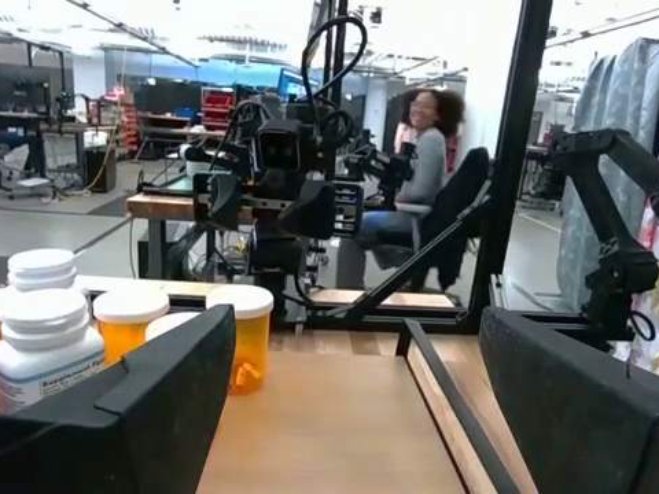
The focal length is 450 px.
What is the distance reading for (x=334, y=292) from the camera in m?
0.776

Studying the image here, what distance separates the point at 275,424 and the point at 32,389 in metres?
0.137

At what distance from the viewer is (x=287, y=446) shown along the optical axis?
10.35 inches

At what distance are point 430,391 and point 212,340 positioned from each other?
275 mm

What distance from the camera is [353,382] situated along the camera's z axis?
33.5 cm

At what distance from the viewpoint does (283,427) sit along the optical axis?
27.9 cm

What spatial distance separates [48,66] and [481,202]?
5331mm

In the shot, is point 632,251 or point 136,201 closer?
point 632,251

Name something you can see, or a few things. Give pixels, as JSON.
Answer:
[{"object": "person", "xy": [427, 153]}]

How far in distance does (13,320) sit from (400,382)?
9.96 inches

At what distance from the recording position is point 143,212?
165.3 cm

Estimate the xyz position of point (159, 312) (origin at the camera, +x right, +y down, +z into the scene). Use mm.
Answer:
(-108, 41, 280)

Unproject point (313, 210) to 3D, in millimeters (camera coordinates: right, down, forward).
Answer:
(-16, -36, 445)

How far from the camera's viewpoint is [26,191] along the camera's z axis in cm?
459.7

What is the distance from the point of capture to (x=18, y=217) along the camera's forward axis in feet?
12.981

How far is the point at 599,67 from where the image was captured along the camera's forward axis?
269.8cm

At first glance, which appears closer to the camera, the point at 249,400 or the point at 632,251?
the point at 249,400

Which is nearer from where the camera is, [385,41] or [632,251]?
[632,251]
